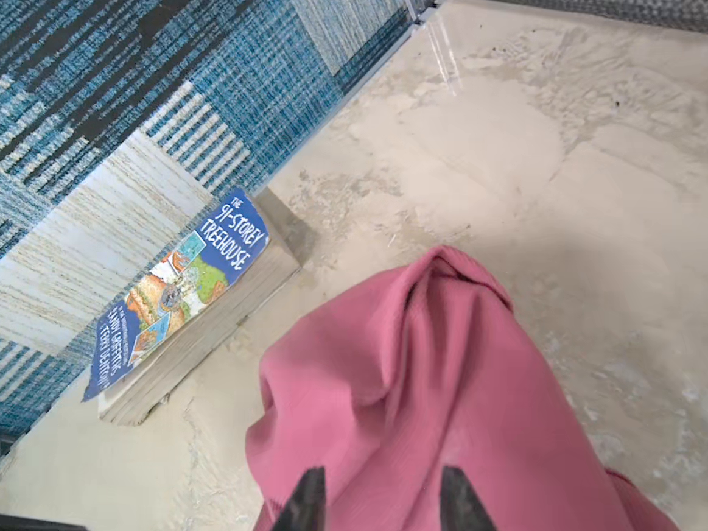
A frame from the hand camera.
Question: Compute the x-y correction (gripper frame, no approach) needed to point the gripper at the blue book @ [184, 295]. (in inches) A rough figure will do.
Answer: Move 7 in to the left and 4 in down.

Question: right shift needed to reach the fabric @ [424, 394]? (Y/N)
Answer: Y

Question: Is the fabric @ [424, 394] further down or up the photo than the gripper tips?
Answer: The fabric @ [424, 394] is further up in the photo.

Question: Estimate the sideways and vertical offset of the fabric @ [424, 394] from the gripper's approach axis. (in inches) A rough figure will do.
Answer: The sideways and vertical offset from the gripper's axis to the fabric @ [424, 394] is 1 in to the right and 1 in down.

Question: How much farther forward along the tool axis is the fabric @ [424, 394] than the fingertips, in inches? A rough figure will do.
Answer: 2 in.

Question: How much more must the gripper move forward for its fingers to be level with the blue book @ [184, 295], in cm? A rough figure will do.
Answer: 26 cm in the pointing direction.

